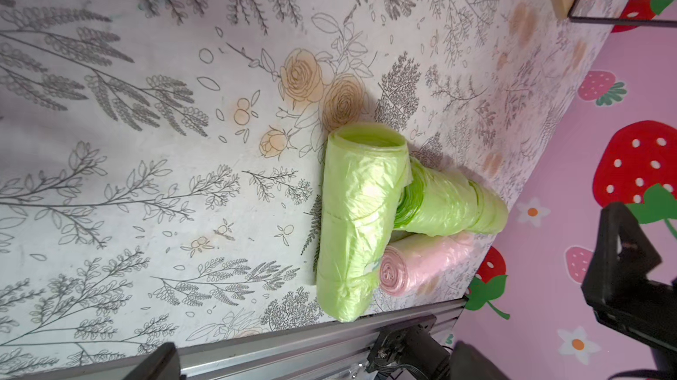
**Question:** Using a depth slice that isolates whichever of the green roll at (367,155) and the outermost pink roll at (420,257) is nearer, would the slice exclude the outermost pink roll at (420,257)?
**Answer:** Yes

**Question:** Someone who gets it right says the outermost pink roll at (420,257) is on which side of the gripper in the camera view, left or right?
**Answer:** Right

